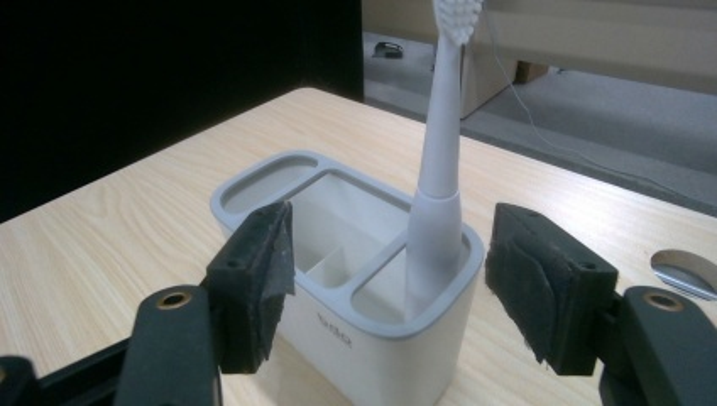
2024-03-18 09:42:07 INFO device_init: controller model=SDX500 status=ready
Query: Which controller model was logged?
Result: The logged controller model is SDX500.
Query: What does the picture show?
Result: A white and grey holder with a toothbrush standing in it sits on a light wood-grain table, with dark gripper jaws in the foreground.
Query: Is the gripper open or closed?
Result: The gripper is open.
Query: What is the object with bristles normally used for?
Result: Cleaning teeth
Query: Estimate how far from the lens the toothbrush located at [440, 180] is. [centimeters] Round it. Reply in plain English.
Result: The toothbrush located at [440, 180] sits 13 centimetres from the camera.
